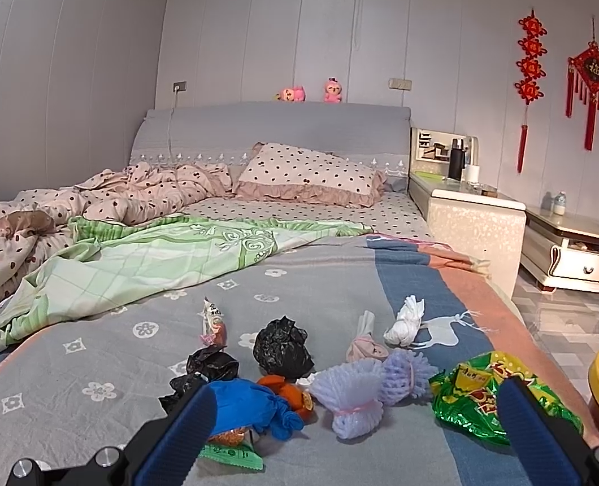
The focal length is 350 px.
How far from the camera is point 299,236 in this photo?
93.8 centimetres

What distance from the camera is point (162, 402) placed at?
1.094 ft

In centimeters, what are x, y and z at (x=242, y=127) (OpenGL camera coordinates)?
(-40.5, 79.1, -228.2)

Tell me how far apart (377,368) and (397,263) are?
1.617 feet

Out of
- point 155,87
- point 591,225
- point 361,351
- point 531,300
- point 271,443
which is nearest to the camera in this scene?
point 271,443

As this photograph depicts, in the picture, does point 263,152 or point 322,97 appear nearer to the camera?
point 263,152

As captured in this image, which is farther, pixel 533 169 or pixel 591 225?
pixel 533 169

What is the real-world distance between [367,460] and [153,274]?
61.4 centimetres

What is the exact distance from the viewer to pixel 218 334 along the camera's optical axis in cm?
48.3

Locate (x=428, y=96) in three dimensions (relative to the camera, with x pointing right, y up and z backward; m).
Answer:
(0.889, 1.103, -2.263)

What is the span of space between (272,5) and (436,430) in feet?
9.476

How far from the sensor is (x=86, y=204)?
124.8 cm

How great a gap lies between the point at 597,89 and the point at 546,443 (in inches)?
128.18

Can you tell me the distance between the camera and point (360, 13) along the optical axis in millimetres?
2173

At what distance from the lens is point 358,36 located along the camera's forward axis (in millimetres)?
2235

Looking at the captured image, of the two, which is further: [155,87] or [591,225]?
[155,87]

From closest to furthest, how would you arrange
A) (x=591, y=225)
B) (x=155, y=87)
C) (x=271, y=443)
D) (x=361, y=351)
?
(x=271, y=443)
(x=361, y=351)
(x=591, y=225)
(x=155, y=87)

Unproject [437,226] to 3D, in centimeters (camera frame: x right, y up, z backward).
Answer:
(57.1, 8.0, -137.8)

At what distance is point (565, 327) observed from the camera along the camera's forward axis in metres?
1.409

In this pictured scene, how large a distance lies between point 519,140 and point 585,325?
1489 mm

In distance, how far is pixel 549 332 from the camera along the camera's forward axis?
1.364m

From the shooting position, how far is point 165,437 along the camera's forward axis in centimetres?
7.4

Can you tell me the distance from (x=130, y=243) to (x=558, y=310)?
2124mm
